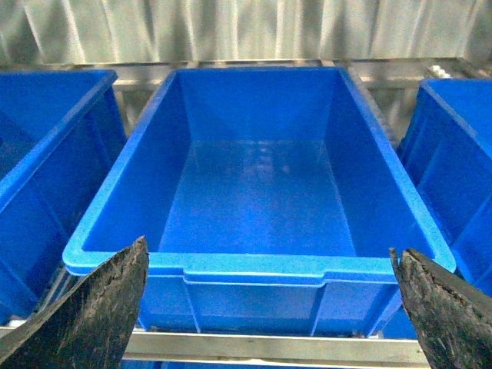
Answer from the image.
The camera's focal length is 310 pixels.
Q1. Tell me how much farther the gripper must advance to line up with the box at (254,266). Roughly is fine.
A1. Approximately 118 millimeters

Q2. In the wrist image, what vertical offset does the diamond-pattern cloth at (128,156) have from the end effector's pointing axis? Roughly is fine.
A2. I don't see any diamond-pattern cloth in this image.

